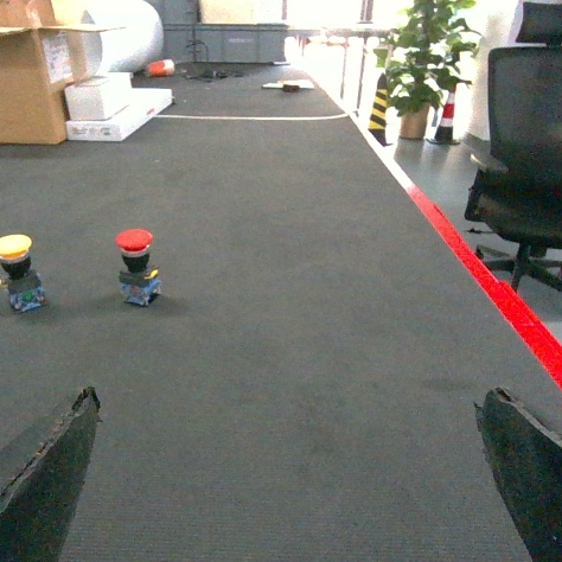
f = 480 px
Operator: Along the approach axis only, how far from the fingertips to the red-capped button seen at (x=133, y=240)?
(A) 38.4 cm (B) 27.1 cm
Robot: A
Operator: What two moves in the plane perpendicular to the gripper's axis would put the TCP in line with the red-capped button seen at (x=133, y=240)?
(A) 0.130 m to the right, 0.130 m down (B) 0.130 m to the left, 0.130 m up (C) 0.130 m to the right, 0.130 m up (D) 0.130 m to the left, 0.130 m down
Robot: D
